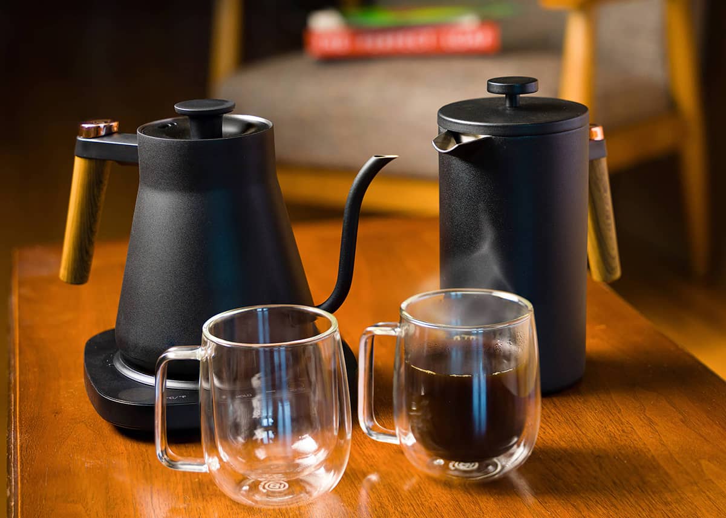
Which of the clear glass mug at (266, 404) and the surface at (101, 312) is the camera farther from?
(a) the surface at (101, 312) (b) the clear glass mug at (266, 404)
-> a
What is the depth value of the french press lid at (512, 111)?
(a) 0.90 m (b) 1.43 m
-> a
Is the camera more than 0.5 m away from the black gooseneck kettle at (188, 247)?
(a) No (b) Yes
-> b
